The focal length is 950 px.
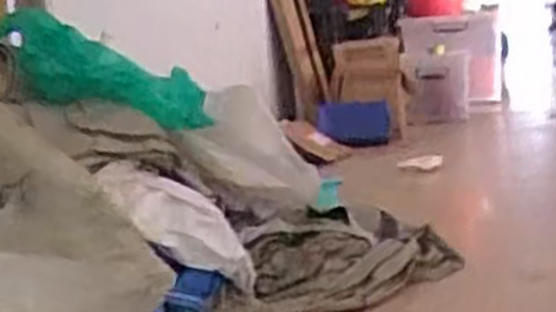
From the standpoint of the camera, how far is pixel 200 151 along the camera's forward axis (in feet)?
5.961

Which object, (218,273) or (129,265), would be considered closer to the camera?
(129,265)

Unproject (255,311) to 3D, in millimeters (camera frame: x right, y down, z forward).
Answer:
(-41, 287, 1769)

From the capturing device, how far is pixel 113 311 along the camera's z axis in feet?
3.823

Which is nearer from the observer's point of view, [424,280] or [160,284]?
[160,284]

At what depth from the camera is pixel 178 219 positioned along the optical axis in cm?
160.7

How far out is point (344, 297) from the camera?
1.831 m

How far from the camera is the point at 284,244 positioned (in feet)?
6.520

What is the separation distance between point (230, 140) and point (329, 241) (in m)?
0.317

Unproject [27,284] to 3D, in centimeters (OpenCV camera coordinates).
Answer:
(-30.5, 15.7, 113.9)

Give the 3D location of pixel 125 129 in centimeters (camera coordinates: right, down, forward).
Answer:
(-27.4, -4.7, 169.7)

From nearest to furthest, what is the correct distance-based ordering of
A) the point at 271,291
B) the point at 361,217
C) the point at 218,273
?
the point at 218,273, the point at 271,291, the point at 361,217

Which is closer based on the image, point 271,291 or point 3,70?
point 3,70

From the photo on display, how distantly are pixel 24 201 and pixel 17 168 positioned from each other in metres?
0.129

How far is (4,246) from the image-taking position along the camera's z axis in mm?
1239

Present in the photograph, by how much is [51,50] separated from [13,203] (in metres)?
0.527

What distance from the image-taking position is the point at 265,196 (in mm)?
1943

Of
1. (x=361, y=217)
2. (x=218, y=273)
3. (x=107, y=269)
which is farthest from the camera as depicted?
(x=361, y=217)

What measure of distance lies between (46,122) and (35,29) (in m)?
0.223

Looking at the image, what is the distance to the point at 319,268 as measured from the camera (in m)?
1.924

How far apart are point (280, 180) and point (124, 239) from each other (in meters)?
0.764

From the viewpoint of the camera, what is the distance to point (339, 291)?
6.067 feet

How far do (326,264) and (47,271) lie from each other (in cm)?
87.4
